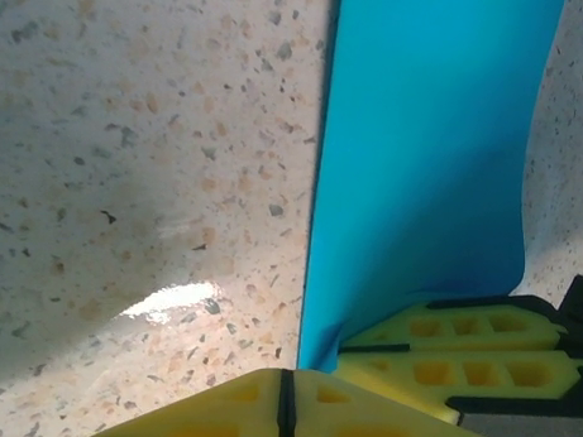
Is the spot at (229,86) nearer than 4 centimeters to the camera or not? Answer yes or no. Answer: no
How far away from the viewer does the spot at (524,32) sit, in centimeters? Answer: approx. 14.6 centimeters
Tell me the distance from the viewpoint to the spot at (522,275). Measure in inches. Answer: approx. 7.9 inches
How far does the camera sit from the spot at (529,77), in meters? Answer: approx. 0.156 meters
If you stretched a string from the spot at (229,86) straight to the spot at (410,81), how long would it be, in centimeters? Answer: approx. 5.2 centimeters
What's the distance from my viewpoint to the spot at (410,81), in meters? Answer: approx. 0.125 meters
